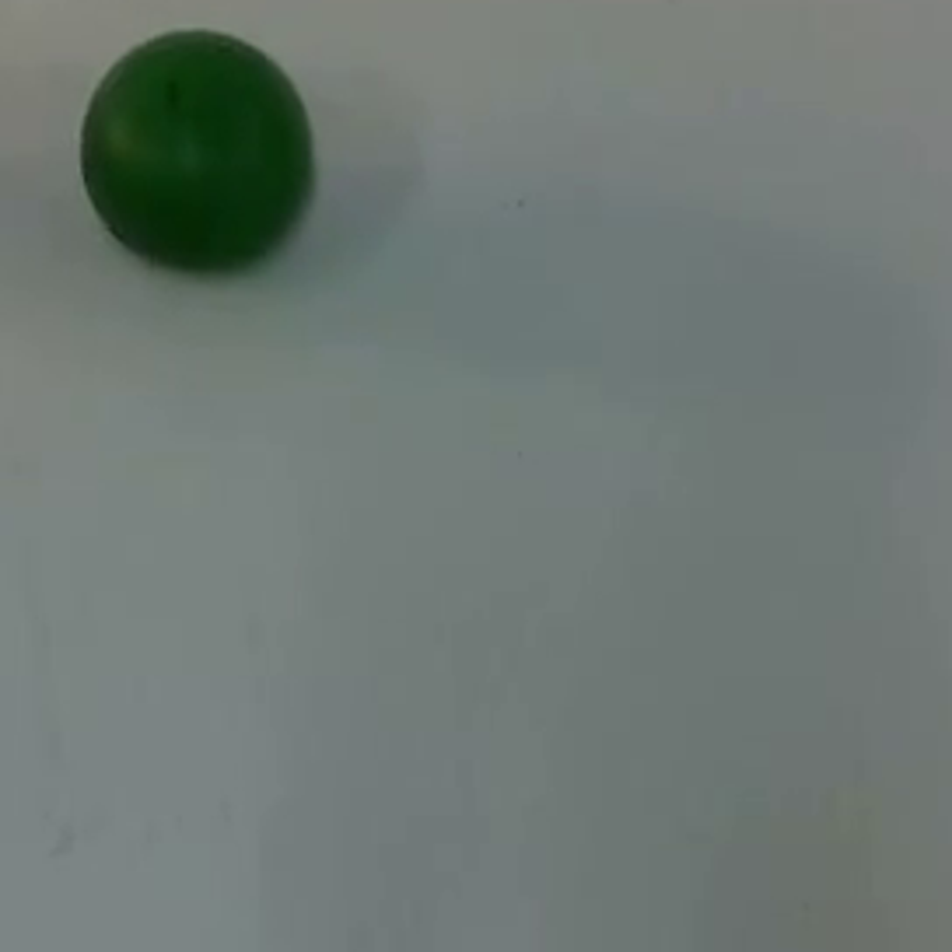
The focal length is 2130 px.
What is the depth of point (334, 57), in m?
0.445
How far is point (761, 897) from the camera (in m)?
0.382
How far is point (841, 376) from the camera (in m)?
0.416
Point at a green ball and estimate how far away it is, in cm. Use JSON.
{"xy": [197, 127], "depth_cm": 39.6}
